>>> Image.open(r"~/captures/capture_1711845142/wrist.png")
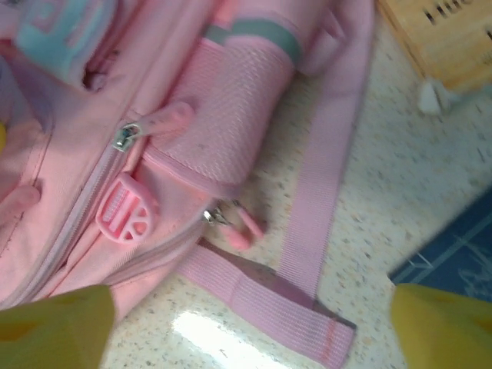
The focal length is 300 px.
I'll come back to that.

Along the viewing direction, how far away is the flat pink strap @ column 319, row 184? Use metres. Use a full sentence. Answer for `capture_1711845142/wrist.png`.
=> The scene depth at the flat pink strap @ column 319, row 184 is 0.180 meters.
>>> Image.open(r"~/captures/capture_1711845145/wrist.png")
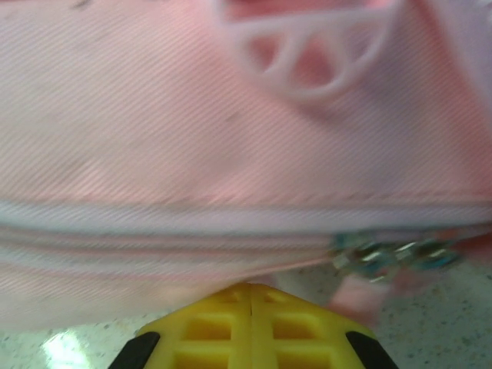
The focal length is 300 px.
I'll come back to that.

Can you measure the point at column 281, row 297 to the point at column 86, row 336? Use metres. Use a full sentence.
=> The distance from the point at column 281, row 297 to the point at column 86, row 336 is 0.151 meters.
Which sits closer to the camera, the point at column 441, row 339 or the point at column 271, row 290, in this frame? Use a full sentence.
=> Between the point at column 441, row 339 and the point at column 271, row 290, the one that comes first in depth is the point at column 271, row 290.
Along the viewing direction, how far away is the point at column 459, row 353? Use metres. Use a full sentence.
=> The z-distance from the camera to the point at column 459, row 353 is 0.151 meters.
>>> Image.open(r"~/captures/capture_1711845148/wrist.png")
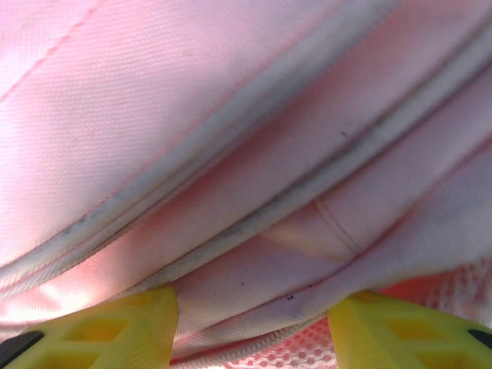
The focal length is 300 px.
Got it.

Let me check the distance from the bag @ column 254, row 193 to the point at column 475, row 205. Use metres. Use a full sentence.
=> The bag @ column 254, row 193 and the point at column 475, row 205 are 0.056 meters apart.
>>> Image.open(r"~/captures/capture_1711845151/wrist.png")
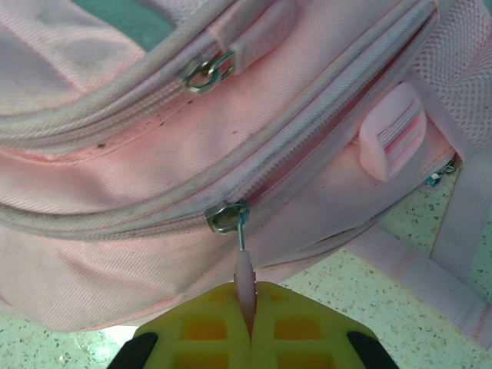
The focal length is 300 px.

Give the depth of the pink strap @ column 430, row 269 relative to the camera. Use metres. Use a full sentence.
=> The pink strap @ column 430, row 269 is at a depth of 0.201 meters.
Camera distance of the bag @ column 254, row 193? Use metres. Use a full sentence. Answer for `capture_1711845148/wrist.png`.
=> The bag @ column 254, row 193 has a depth from the camera of 0.082 meters.
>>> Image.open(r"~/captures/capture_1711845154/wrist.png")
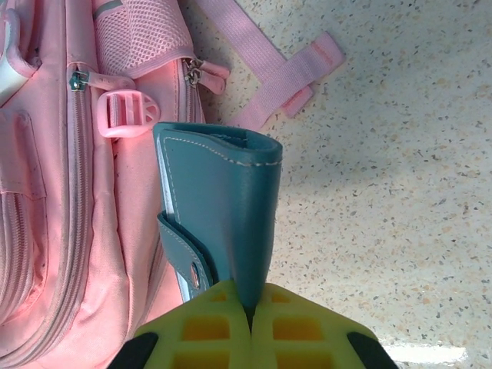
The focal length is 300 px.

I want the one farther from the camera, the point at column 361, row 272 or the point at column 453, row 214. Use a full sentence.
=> In terms of distance to the camera, between the point at column 361, row 272 and the point at column 453, row 214 the larger belongs to the point at column 361, row 272.
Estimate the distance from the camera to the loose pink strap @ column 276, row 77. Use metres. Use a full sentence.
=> The depth of the loose pink strap @ column 276, row 77 is 0.233 meters.
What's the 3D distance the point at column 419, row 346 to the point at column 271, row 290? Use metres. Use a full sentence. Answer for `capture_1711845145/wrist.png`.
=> The real-world distance between the point at column 419, row 346 and the point at column 271, row 290 is approximately 0.120 meters.
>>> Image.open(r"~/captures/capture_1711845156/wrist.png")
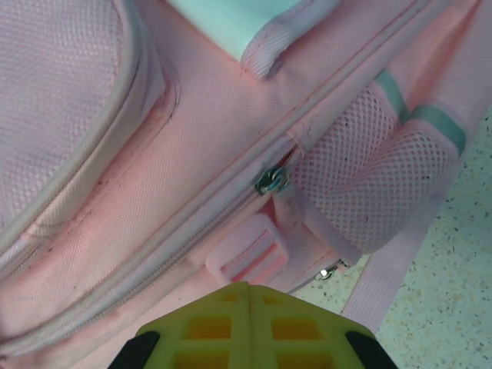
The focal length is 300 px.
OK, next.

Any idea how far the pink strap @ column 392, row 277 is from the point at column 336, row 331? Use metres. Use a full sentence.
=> Measured point to point, the pink strap @ column 392, row 277 and the point at column 336, row 331 are 0.167 meters apart.
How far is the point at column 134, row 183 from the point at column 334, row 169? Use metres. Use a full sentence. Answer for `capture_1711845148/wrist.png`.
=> The actual distance between the point at column 134, row 183 and the point at column 334, row 169 is close to 0.052 meters.
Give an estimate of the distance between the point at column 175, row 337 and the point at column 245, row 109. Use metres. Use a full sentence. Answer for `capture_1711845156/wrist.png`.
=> The Euclidean distance from the point at column 175, row 337 to the point at column 245, row 109 measures 0.073 meters.
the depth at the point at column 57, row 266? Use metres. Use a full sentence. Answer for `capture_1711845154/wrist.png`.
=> The point at column 57, row 266 is at a depth of 0.185 meters.
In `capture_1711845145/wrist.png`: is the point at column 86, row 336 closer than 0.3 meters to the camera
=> Yes.
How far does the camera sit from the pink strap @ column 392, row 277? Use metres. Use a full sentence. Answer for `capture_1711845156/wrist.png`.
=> The depth of the pink strap @ column 392, row 277 is 0.205 meters.
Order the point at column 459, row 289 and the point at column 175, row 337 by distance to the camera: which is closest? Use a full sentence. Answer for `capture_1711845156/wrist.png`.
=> When the point at column 459, row 289 and the point at column 175, row 337 are compared by distance to the camera, the closer is the point at column 175, row 337.
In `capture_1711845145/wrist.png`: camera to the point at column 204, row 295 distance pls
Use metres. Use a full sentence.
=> The estimated depth of the point at column 204, row 295 from the camera is 0.082 meters.
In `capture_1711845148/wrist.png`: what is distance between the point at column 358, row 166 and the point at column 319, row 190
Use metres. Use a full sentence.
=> From the point at column 358, row 166 to the point at column 319, row 190 it is 0.012 meters.
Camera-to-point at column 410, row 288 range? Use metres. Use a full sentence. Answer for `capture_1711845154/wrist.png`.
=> The camera is separated from the point at column 410, row 288 by 0.192 meters.
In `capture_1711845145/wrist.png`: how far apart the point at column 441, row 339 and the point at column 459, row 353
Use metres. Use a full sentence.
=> The direct distance between the point at column 441, row 339 and the point at column 459, row 353 works out to 0.009 meters.
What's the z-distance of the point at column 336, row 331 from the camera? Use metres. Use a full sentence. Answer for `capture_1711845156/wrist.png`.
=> The depth of the point at column 336, row 331 is 0.063 meters.
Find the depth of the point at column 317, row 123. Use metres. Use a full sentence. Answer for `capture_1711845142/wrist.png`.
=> The point at column 317, row 123 has a depth from the camera of 0.184 meters.
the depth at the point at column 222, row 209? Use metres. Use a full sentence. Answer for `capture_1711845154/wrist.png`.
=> The picture puts the point at column 222, row 209 at a depth of 0.082 meters.
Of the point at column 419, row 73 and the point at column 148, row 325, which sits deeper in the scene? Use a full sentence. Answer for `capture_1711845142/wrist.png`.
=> For the point at column 419, row 73 versus the point at column 148, row 325, the deeper object is the point at column 148, row 325.
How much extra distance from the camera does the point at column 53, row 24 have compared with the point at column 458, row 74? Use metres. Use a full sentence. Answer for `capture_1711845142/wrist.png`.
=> From the viewpoint, the point at column 53, row 24 is farther than the point at column 458, row 74 by approximately 0.049 meters.
